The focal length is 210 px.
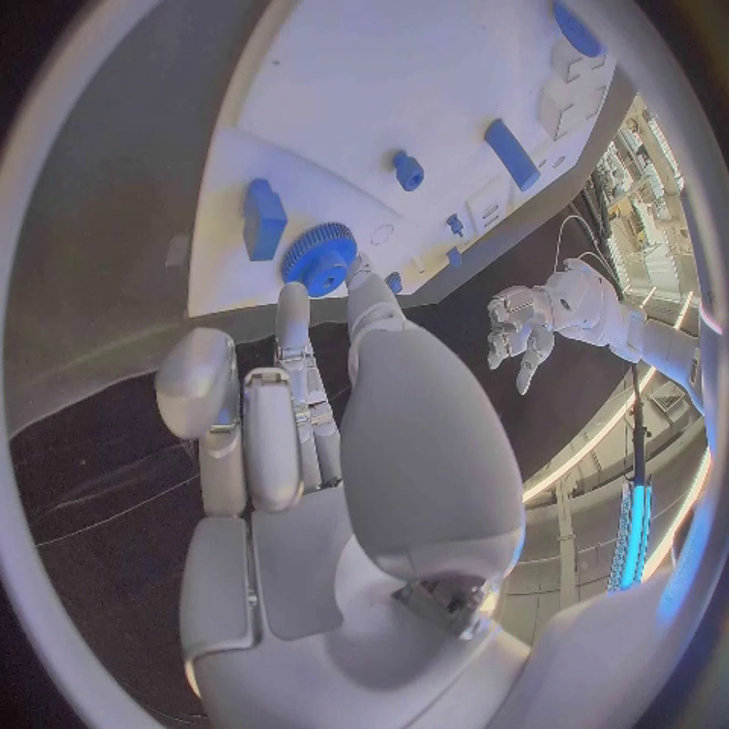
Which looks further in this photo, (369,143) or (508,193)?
(508,193)

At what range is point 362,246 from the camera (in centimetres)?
17.0

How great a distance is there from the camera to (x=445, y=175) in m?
0.113

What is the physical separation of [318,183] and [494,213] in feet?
0.824

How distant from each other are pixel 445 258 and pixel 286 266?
11.45 inches

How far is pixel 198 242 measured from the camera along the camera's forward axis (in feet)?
0.263

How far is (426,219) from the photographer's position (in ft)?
0.583

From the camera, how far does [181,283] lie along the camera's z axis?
9.5 centimetres

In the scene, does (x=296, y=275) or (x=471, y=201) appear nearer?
(x=296, y=275)

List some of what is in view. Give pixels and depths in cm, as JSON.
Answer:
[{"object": "blue gear", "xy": [321, 257], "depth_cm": 12.9}]

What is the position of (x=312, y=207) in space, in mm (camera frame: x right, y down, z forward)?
(-27, -73, 105)

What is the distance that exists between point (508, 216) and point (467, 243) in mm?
89

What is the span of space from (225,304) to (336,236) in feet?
0.307

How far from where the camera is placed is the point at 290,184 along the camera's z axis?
85 mm

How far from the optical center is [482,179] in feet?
0.482

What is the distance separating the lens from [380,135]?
0.229 feet

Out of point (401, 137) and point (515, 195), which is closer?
point (401, 137)

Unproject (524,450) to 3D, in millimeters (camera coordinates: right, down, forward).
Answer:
(1031, 431, 978)
